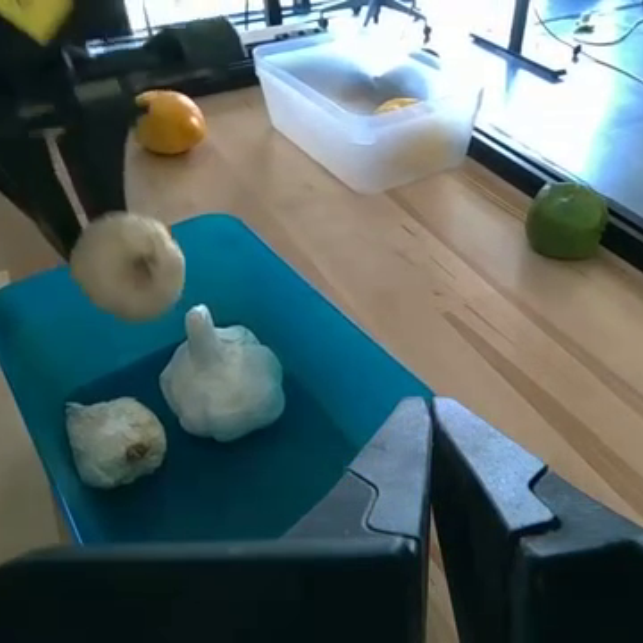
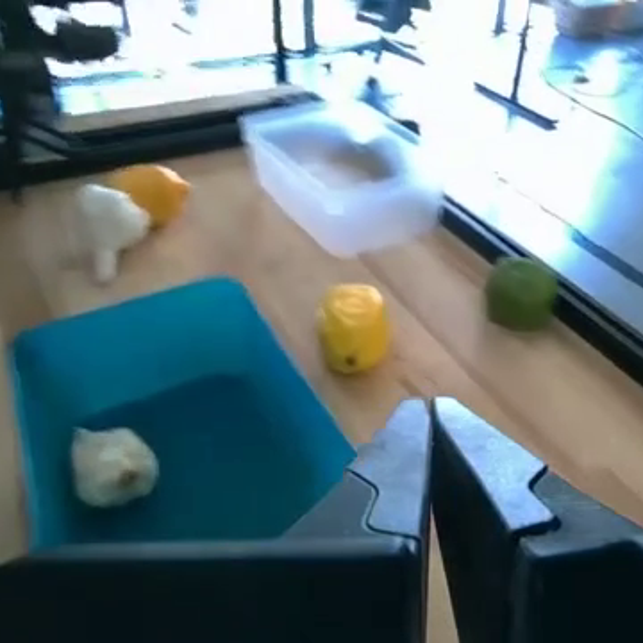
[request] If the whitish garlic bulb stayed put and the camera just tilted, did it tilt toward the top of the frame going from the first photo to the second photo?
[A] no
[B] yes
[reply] B
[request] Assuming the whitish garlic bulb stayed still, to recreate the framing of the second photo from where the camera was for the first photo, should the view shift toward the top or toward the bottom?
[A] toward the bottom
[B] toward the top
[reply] B
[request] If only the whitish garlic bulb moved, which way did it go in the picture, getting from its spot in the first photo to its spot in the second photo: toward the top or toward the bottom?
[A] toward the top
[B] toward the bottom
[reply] B
